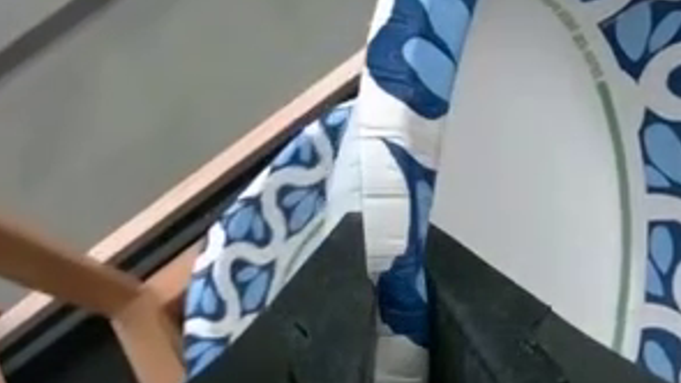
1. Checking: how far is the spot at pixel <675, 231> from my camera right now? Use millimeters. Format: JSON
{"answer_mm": 186}
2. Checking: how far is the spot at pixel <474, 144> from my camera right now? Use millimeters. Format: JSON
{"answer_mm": 152}
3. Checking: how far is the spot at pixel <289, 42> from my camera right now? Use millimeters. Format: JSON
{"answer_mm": 1350}
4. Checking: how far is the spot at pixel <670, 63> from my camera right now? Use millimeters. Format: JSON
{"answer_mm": 179}
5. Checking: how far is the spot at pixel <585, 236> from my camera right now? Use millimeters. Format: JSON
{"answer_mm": 179}
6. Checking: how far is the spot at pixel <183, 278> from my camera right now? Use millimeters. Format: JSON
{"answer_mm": 355}
